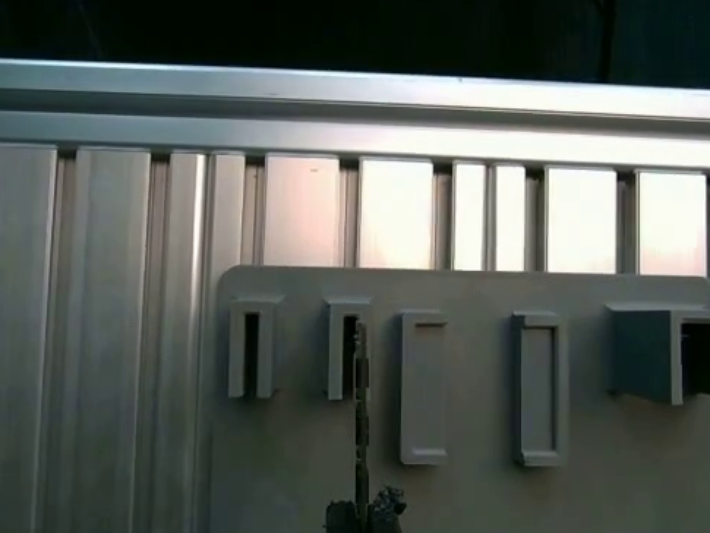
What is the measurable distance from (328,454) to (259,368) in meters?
0.05

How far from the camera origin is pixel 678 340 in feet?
0.68

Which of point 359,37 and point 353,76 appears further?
point 359,37

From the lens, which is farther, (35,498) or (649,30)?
(649,30)

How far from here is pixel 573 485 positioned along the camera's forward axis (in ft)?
0.78

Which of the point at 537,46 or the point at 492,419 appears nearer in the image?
the point at 492,419

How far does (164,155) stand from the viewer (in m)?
0.24

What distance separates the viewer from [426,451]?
222 millimetres

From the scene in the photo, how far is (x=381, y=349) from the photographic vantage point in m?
0.23

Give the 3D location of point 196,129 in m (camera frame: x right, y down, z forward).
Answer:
(-0.066, -0.057, 0.241)

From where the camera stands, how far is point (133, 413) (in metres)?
0.23

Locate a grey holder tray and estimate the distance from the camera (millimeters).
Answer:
(278,505), 227 millimeters

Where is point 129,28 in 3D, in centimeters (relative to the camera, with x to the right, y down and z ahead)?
(-40.7, -43.0, 102.9)

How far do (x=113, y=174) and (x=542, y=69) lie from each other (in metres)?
1.01

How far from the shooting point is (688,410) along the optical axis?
244 mm

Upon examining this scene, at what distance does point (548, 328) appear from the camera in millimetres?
231

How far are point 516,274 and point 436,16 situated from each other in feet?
3.15

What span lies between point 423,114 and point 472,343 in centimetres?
9.9
